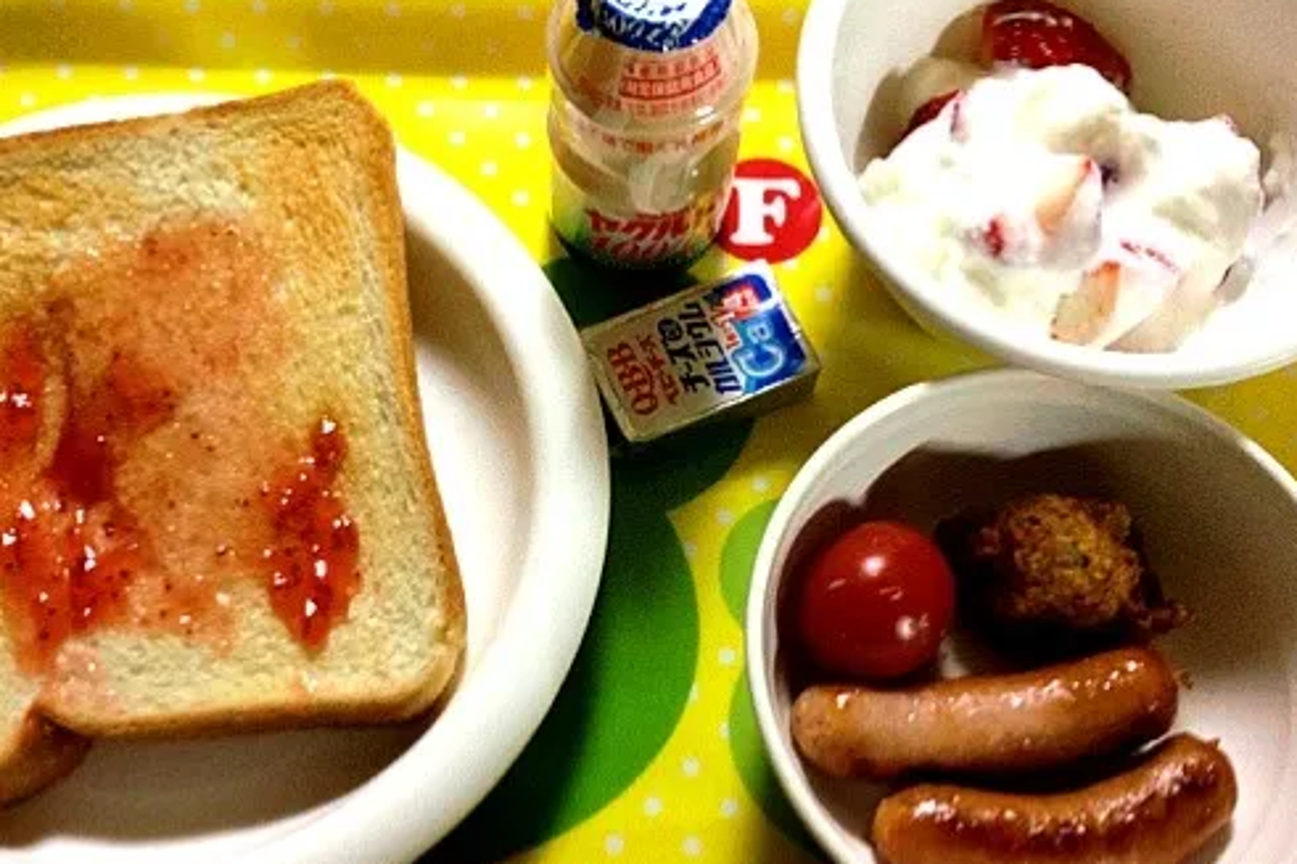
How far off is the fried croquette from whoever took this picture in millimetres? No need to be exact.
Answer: roughly 472mm
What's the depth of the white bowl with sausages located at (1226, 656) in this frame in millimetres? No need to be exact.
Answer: roughly 489mm
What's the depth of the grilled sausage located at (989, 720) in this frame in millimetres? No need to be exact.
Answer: roughly 459mm
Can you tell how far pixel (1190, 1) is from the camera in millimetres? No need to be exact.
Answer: roughly 514mm
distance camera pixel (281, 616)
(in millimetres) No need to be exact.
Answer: roughly 485mm
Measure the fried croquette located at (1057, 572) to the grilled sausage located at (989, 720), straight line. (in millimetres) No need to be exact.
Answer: roughly 35mm
